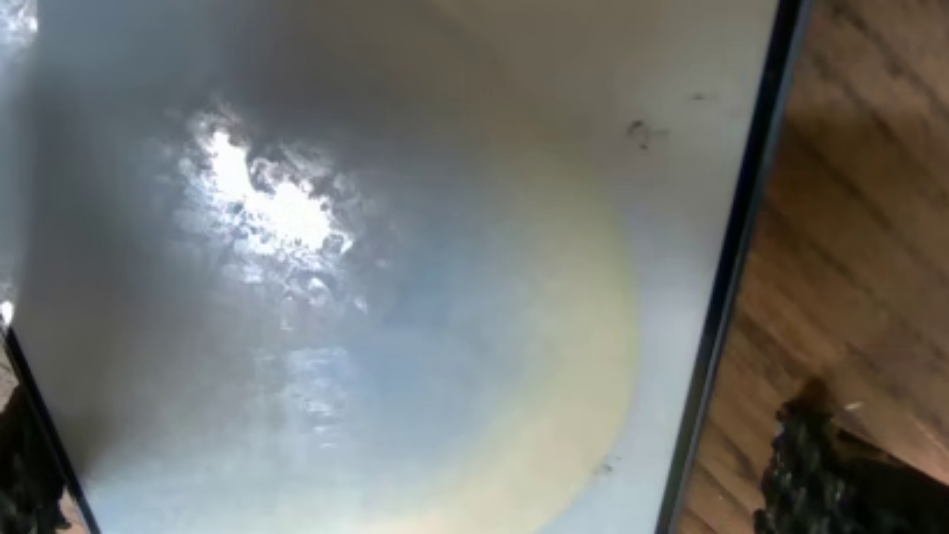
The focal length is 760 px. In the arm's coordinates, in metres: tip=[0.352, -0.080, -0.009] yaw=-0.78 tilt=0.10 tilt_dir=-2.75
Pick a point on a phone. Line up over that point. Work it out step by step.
Phone: at (337, 29)
Going straight down, the gripper lands at: (416, 451)
Gap right in the picture ≈ -0.007 m
Gap up in the picture ≈ 0.056 m
Picture right, in the arm's axes = (cos(yaw), sin(yaw)) = (cos(-0.78), sin(-0.78)) = (0.711, -0.703)
Picture up, in the arm's axes = (-sin(yaw), cos(yaw)) = (0.703, 0.711)
Move = gap right · picture right + gap up · picture up = -0.007 · (0.711, -0.703) + 0.056 · (0.703, 0.711) = (0.034, 0.045) m
Goal = tip + move = (0.352, -0.080) + (0.034, 0.045) = (0.386, -0.035) m
Length of the move = √(0.034² + 0.045²) = 0.056 m
Lined up already (within 0.02 m)? 0.056 ≥ 0.02, so no
